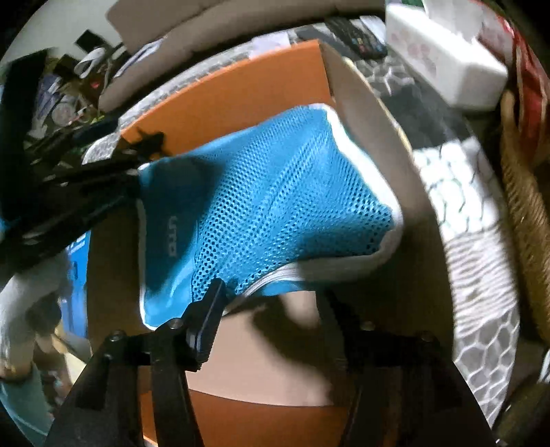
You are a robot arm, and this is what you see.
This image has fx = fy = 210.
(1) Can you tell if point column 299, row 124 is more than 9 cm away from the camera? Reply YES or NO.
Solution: YES.
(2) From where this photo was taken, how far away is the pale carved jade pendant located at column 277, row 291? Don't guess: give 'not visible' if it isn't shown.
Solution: not visible
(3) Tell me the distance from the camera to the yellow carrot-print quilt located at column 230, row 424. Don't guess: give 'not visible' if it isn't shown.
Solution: not visible
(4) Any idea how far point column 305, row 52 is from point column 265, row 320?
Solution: 23.3 cm.
